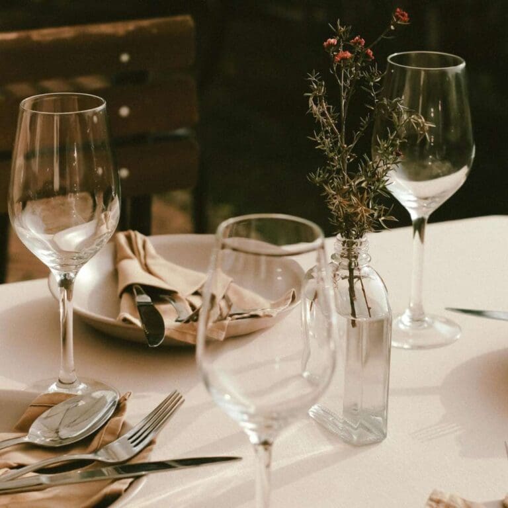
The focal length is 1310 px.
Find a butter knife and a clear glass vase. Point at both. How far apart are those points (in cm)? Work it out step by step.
Butter knife: pixel (149, 317), depth ≈ 102.2 cm
Clear glass vase: pixel (357, 347), depth ≈ 91.2 cm
Offset in the image plane ≈ 15.5 cm
Depth offset = 102.2 − 91.2 = 11.0 cm
Straight-line distance = √(offset in the image plane² + depth offset²) = √(15.5² + 11.0²) = 19.0 cm
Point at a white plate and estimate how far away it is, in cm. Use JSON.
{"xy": [173, 250], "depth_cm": 120.2}
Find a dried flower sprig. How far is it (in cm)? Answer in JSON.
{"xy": [339, 147], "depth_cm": 88.7}
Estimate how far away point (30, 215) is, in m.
0.926
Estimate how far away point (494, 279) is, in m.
1.187
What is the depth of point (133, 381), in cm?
98.5
